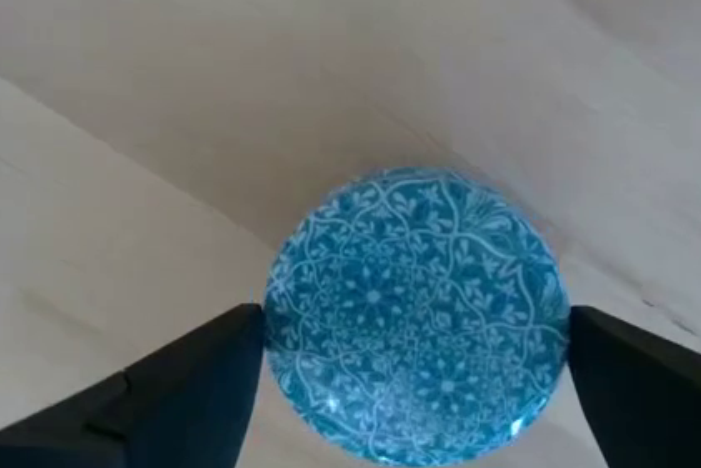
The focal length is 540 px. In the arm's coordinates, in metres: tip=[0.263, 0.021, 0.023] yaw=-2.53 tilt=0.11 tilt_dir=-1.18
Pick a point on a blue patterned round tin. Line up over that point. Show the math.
Blue patterned round tin: at (413, 315)
Spot straight below the gripper: (422, 328)
Offset right in the image ≈ -0.002 m
Offset up in the image ≈ 0.004 m
Image right, in the arm's axes = (cos(yaw), sin(yaw)) = (cos(-2.53), sin(-2.53)) = (-0.819, -0.574)
Image up, in the arm's axes = (-sin(yaw), cos(yaw)) = (0.574, -0.819)
Move = offset right × image right + offset up × image up = -0.002 × (-0.819, -0.574) + 0.004 × (0.574, -0.819) = (0.004, -0.002) m
Goal = tip + move = (0.263, 0.021) + (0.004, -0.002) = (0.267, 0.019) m
Distance to move = √(0.004² + (-0.002)²) = 0.004 m
Lined up to begin with (within 0.02 m)? 0.004 < 0.02, so yes
